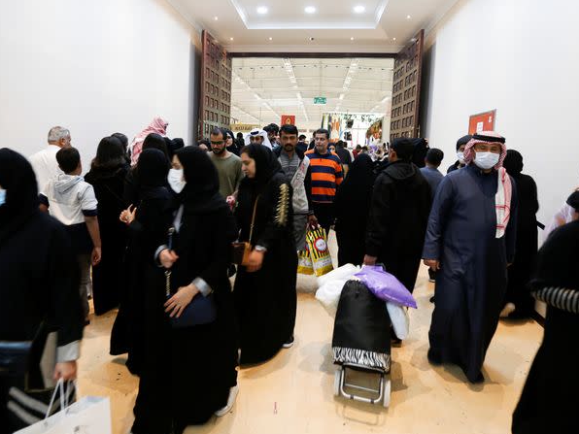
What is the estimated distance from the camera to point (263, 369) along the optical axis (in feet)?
9.30

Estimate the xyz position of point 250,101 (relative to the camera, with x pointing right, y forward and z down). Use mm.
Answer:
(-2006, 21320, -5911)

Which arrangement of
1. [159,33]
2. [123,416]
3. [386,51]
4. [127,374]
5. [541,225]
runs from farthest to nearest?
1. [386,51]
2. [159,33]
3. [541,225]
4. [127,374]
5. [123,416]

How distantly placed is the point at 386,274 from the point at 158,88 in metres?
6.40

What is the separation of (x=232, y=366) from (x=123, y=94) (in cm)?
536

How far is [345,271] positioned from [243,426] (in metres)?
1.11

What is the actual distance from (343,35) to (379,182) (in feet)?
24.7

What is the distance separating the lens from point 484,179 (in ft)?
8.80

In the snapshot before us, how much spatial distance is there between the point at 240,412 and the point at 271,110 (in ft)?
78.3

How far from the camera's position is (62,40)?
15.9ft

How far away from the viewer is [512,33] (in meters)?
4.96

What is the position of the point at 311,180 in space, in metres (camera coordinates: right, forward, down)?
(0.24, 4.49, -0.40)

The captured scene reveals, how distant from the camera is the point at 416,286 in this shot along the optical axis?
15.7ft

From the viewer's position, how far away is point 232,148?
6881mm

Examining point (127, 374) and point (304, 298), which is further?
point (304, 298)

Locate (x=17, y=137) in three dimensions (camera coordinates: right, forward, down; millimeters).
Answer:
(-2785, 4254, -814)

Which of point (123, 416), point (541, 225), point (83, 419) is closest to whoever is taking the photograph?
point (83, 419)

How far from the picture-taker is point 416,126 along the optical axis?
865 cm

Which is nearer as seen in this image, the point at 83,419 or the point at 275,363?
the point at 83,419

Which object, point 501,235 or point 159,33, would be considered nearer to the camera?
point 501,235

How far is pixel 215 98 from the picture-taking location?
9.66 metres

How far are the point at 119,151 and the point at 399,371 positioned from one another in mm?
2764

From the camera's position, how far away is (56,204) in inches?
121
